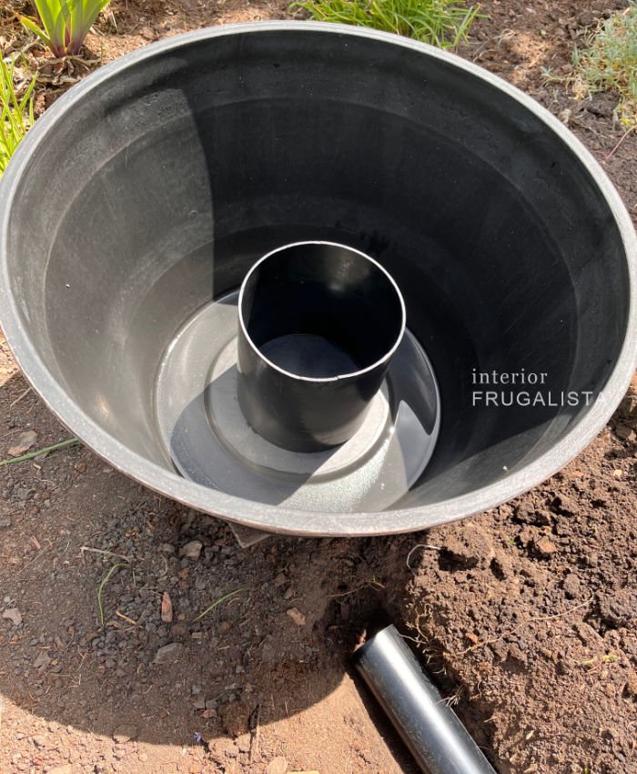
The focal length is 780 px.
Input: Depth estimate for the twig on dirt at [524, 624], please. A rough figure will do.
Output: 55cm
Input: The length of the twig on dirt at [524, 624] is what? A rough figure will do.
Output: 11cm
